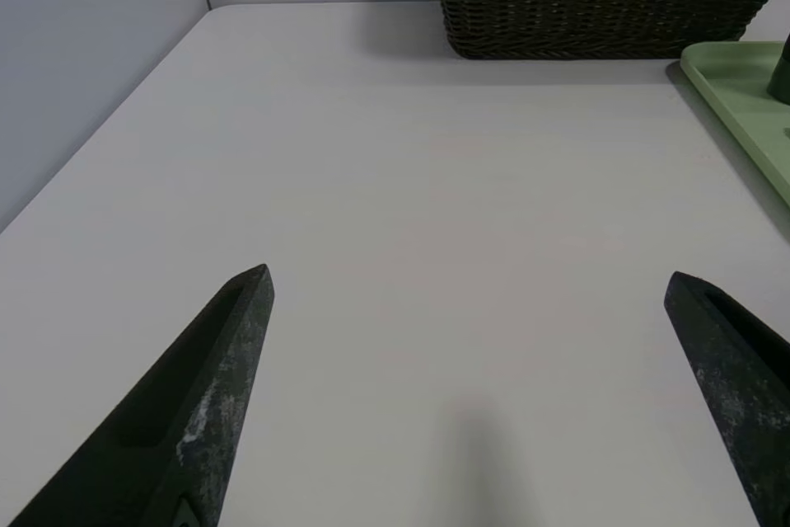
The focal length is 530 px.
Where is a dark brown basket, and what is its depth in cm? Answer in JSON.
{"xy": [515, 30], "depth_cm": 41.5}
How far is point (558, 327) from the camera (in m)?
0.23
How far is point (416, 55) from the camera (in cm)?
44.8
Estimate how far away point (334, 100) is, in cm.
39.2
